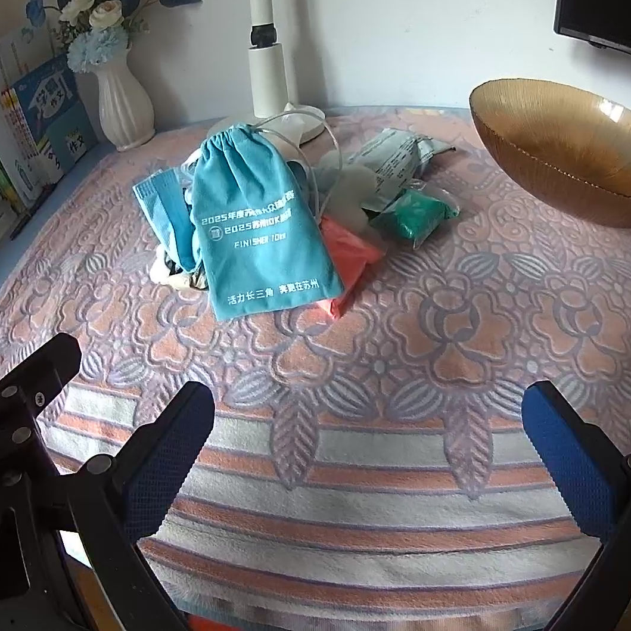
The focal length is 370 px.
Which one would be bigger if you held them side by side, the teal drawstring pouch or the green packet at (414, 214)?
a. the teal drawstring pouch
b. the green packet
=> a
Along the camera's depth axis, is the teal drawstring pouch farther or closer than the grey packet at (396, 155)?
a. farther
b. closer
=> b
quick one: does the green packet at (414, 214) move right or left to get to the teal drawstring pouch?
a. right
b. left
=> b
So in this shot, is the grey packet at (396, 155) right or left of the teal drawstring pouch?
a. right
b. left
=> a
